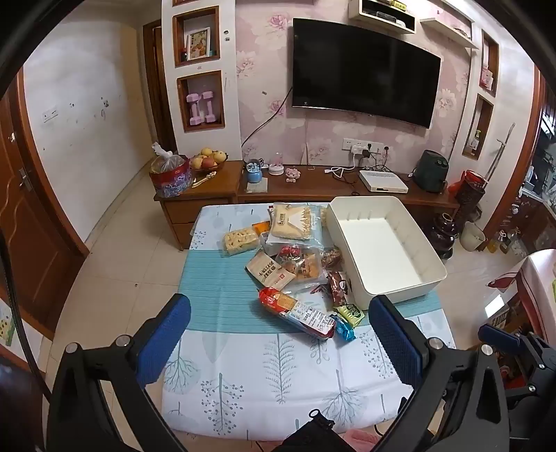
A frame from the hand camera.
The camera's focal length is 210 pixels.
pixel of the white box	(382, 180)
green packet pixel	(352, 312)
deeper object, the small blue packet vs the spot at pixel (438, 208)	The spot at pixel (438, 208)
